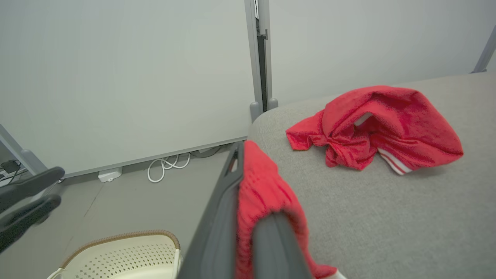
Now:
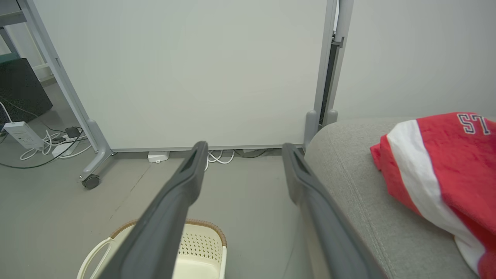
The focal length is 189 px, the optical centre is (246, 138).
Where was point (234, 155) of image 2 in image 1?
[190, 157]
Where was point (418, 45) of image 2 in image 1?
[334, 28]
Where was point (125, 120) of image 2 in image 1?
[63, 143]
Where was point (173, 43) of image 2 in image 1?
[96, 55]
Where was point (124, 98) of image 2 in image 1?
[56, 120]
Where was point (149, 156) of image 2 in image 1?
[100, 176]
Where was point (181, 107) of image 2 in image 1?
[122, 119]
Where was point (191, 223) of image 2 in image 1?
[143, 234]
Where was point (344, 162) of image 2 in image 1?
[268, 148]
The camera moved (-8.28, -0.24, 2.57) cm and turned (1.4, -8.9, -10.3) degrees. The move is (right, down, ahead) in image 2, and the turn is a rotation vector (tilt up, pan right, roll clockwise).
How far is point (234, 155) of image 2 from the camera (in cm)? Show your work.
Same point in image 1: (190, 157)
Lens distortion: small
Corrected for the turn = (190, 157) rotated by (-1.4, 8.9, 10.3) degrees = (218, 154)
Shift in x = 218 − 234 = -16 px
Pixels from centre = 218 − 246 = -28 px
Depth = (focal length × move right − pixels from centre × move ahead) ÷ shift = (189 × (-8.28) − (-28) × 2.57) ÷ (-16) = (-1564.92 − (-71.96)) ÷ (-16) = -1492.96 ÷ (-16) = 93.3 cm
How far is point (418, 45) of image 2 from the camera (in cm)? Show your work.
Same point in image 1: (334, 28)
Lens distortion: too large to triangulate
Depth by eye ≈ 58.0 cm
